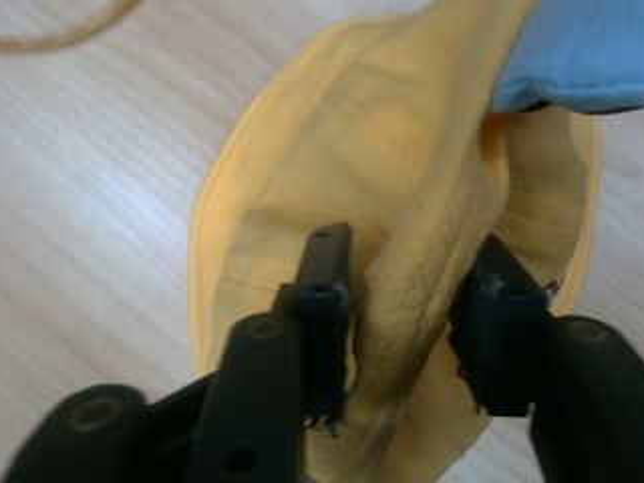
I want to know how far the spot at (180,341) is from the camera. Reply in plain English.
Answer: I'd estimate 21.5 centimeters.
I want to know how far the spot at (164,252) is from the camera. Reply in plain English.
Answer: I'd estimate 21.3 centimeters.
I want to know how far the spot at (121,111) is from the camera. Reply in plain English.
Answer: I'd estimate 21.1 centimeters.
